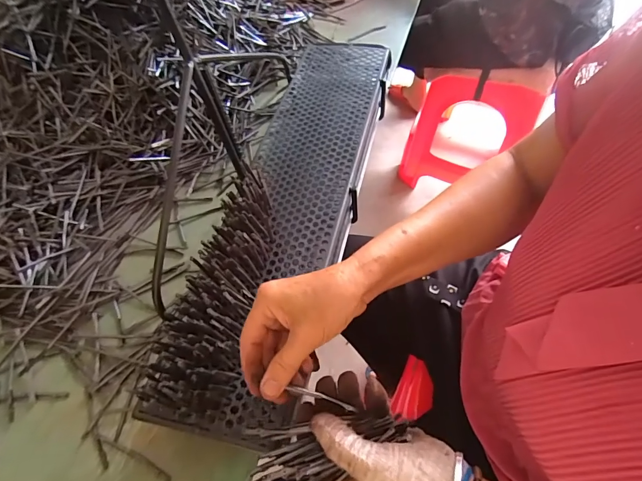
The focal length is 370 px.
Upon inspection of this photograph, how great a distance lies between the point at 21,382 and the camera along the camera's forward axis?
0.46m

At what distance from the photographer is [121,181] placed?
0.59 m

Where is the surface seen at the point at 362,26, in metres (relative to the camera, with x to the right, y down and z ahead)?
(0.094, -0.472, 0.818)

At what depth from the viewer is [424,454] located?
0.28 meters

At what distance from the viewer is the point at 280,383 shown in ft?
0.98

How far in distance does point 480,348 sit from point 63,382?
48.0cm

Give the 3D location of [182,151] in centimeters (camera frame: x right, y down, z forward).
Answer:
(-22.4, -14.5, 62.0)

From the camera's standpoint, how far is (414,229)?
0.33 m

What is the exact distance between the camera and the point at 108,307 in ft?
1.64

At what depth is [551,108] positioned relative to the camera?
0.98 meters

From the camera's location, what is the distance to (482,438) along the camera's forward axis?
375 millimetres

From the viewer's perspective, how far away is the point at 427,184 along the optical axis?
1.31 m

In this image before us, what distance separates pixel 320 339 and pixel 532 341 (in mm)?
154

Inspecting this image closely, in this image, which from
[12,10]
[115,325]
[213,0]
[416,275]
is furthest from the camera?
[213,0]

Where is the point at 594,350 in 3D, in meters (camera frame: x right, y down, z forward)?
(0.166, 0.067, 0.218)

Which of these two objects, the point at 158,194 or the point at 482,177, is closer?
the point at 482,177

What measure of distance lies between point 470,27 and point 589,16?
28.4cm

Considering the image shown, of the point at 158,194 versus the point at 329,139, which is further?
the point at 158,194

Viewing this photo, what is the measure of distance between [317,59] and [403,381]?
536 mm

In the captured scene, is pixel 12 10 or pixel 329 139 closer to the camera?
pixel 329 139

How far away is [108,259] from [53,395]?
179 millimetres

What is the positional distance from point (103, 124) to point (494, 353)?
2.133 ft

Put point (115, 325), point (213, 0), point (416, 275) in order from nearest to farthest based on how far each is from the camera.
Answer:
point (416, 275) → point (115, 325) → point (213, 0)
